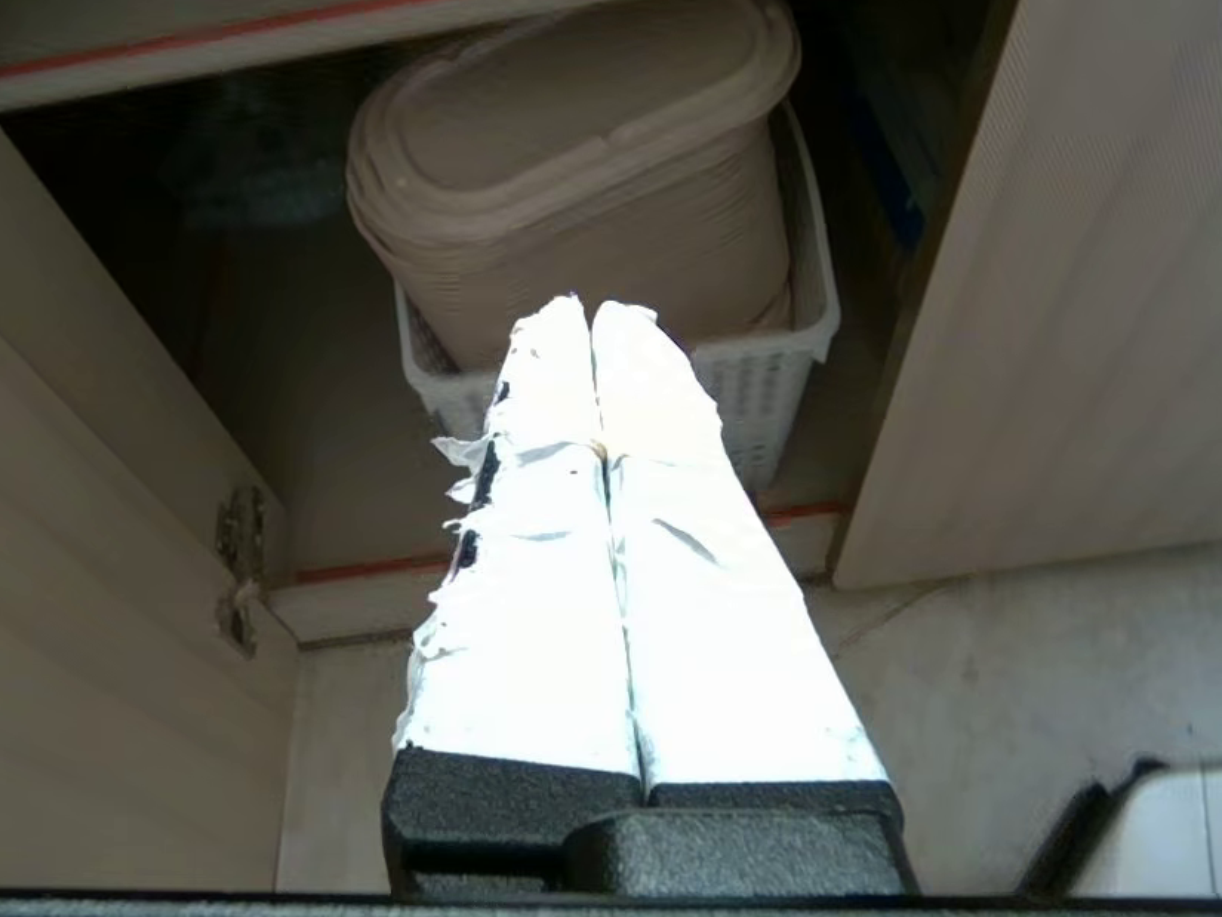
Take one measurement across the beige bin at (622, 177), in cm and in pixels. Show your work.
Actual span ≈ 23.0 cm
Edge pixels: (356, 220), (773, 154)
Span in pixels = √((773 - 356)² + (220 - 154)²) = 422 px
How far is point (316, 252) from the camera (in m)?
0.927
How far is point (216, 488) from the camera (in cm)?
62.4
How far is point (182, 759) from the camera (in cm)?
53.3
